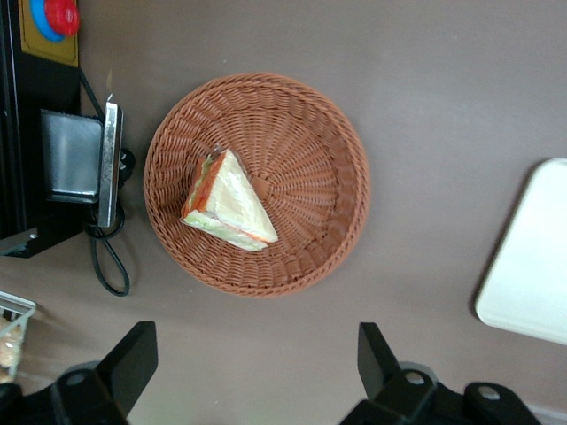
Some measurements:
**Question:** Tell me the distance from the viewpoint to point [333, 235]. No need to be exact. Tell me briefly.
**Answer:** Its depth is about 19 in.

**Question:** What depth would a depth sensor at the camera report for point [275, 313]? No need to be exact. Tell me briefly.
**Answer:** Depth: 22 in.

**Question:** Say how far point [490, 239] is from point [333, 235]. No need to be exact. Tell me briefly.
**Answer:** Straight line: 9 in.

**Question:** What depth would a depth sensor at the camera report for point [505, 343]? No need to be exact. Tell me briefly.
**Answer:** It's 22 in away.

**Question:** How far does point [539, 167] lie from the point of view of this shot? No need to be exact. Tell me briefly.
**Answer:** 19 in from the camera.

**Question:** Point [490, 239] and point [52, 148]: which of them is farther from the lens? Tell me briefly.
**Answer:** point [490, 239]

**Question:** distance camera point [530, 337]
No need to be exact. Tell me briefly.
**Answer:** Point [530, 337] sits about 22 in away.

